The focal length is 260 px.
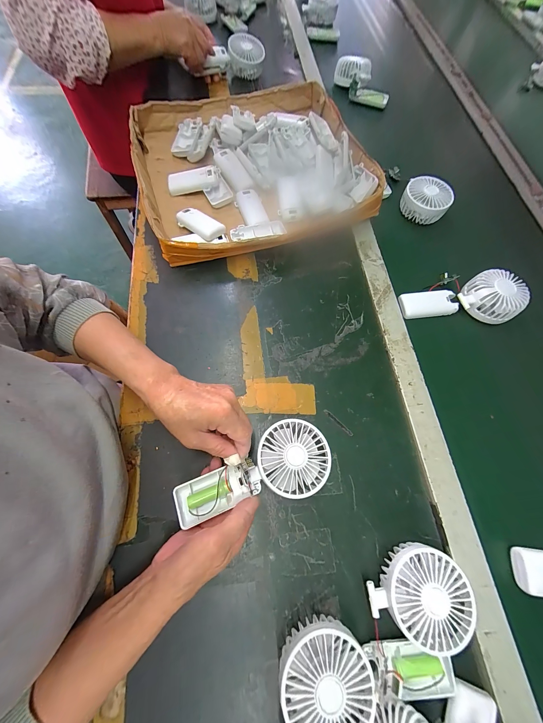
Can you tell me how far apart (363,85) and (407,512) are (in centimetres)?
91.8

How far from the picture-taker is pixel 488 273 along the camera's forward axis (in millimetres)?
422

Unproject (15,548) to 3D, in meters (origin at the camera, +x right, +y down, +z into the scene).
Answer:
(-0.184, 0.134, 0.185)

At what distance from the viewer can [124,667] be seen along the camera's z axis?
0.21 meters

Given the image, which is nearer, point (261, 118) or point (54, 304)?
point (54, 304)

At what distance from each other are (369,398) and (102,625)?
0.38m

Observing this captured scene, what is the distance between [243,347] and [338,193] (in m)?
0.37

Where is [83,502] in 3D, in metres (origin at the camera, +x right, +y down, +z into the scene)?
(-0.171, 0.129, 0.234)

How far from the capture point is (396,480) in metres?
0.34

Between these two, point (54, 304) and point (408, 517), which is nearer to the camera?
point (54, 304)

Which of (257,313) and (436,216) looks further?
(436,216)

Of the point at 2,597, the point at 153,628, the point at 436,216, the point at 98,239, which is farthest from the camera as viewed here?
the point at 98,239

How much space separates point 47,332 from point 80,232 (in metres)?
1.45

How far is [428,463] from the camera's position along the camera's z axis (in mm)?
345

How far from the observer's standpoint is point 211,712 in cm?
25.5

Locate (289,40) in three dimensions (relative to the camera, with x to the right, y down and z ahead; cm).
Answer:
(5.1, -91.5, 73.1)

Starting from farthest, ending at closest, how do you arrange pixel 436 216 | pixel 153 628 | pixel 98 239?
pixel 98 239 → pixel 436 216 → pixel 153 628

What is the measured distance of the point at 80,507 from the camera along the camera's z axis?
0.23 m

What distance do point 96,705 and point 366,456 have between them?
34.4 centimetres

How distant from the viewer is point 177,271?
1.432ft

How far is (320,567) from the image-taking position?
0.30 m

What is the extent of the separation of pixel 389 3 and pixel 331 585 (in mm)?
1539

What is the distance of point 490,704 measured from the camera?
0.26m
